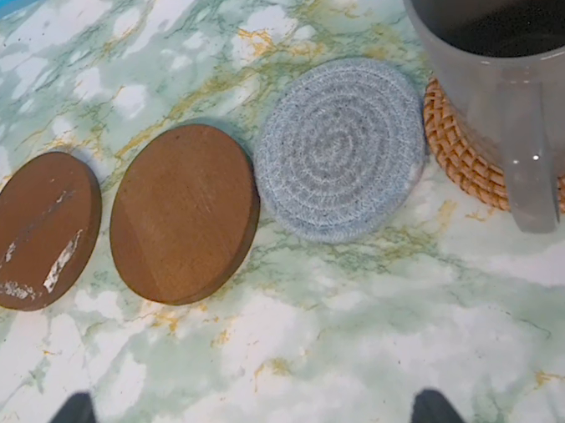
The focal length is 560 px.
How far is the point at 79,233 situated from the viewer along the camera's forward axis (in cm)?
39.0

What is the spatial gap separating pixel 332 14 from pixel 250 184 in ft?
0.40

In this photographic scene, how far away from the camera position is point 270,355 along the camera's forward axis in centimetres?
32.2

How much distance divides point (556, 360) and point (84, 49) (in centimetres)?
39.7

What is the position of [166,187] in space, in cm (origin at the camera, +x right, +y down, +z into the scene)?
(-7.5, -1.7, 36.7)

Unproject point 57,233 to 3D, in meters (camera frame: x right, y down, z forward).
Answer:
(-0.160, 0.012, 0.400)

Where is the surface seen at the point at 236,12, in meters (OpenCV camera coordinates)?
(-0.033, -0.140, 0.398)

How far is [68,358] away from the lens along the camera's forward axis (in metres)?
0.38

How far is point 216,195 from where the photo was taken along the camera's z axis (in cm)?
34.9

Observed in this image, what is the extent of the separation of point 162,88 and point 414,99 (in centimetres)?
19.0

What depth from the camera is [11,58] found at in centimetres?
50.5

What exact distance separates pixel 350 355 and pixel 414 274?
0.05 meters

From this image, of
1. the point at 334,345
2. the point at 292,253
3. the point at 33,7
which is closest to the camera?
the point at 334,345

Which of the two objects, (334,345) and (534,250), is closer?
(534,250)

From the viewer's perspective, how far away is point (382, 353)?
298 mm

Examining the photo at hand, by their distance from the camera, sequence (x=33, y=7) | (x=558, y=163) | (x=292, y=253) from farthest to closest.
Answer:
(x=33, y=7)
(x=292, y=253)
(x=558, y=163)

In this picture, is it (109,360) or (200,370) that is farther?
(109,360)

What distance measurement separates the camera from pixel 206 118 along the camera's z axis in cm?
38.3

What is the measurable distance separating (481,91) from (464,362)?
131mm

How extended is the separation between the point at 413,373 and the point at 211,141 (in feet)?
0.56

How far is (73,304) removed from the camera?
1.282 ft

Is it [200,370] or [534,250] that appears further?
[200,370]

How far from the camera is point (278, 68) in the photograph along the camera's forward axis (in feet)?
1.21
